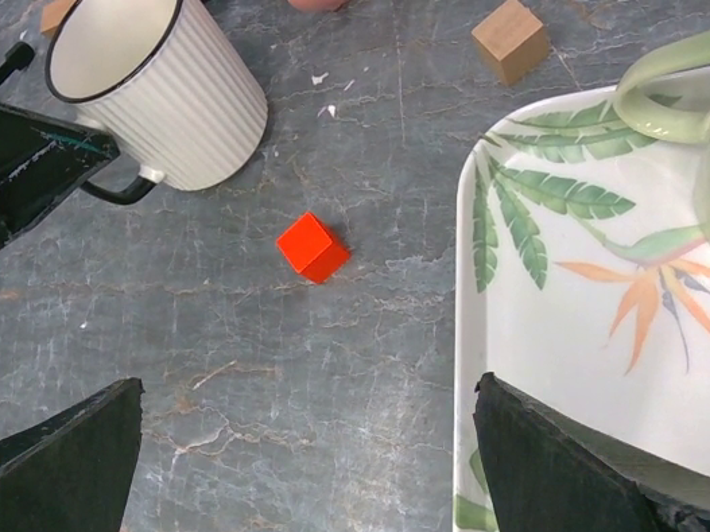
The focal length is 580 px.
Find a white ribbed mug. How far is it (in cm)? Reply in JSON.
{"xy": [147, 70], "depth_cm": 27.7}
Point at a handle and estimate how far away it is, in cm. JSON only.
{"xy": [671, 124], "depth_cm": 25.2}
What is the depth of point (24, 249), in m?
0.449
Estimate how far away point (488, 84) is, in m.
0.305
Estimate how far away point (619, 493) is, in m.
0.079
